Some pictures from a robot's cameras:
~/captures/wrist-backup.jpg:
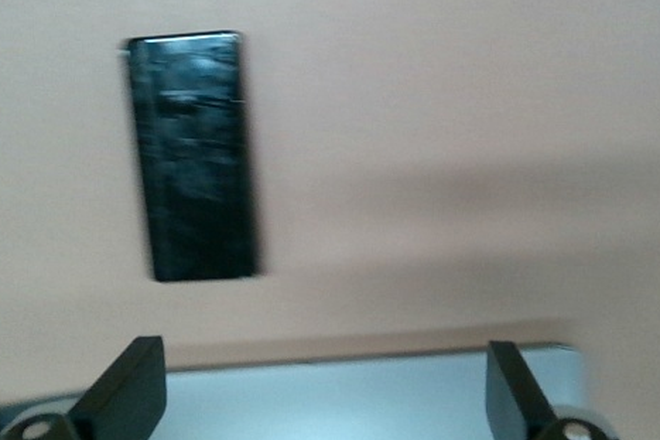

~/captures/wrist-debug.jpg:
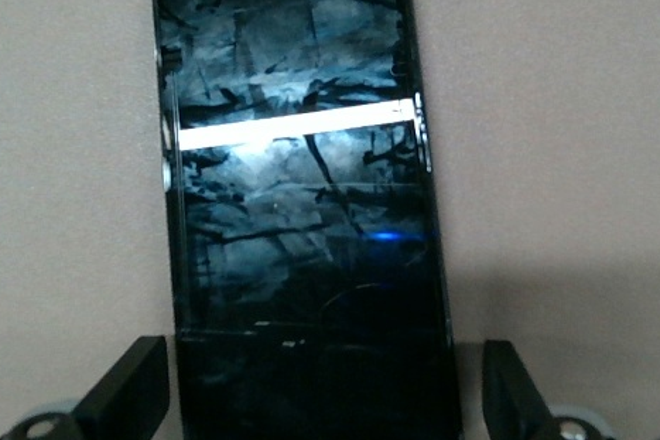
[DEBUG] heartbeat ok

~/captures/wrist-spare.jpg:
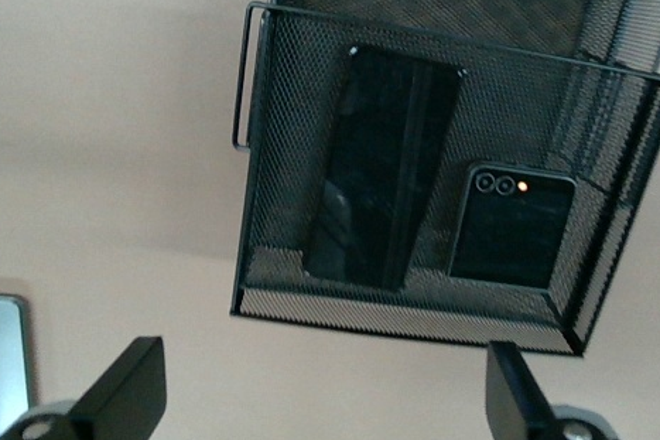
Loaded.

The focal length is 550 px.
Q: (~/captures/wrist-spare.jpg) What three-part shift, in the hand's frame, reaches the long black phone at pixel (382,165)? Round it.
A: 0.02 metres right, 0.03 metres up and 0.19 metres forward from the fingertips.
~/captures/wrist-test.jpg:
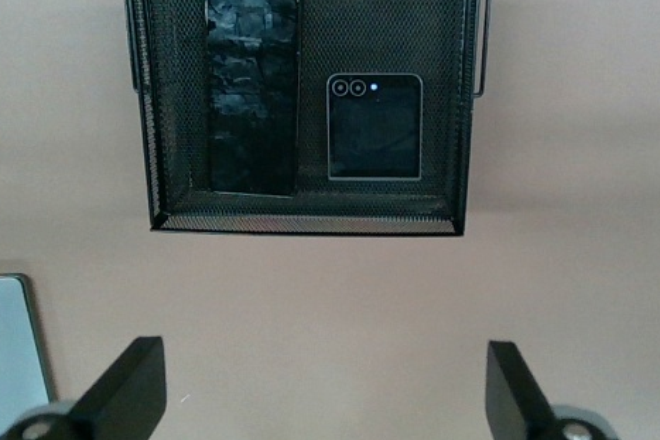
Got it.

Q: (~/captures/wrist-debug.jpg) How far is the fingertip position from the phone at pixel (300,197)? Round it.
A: Around 0.05 metres to the phone at pixel (300,197).
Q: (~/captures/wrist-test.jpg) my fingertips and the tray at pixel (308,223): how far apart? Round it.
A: The gap is 0.28 metres.
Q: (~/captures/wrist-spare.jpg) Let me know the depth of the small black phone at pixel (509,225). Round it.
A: I'd say 0.36 metres.
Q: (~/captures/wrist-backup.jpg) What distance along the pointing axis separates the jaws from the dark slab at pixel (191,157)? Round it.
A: 0.20 metres ahead.
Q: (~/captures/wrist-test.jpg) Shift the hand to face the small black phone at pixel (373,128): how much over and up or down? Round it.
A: Go 0.02 metres right and 0.05 metres up.
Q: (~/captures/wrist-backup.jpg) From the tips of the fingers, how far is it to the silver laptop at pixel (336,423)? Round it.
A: I'd put it at 0.25 metres.
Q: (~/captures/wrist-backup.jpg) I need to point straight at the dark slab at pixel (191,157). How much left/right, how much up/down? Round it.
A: Shift 0.10 metres left and 0.04 metres up.
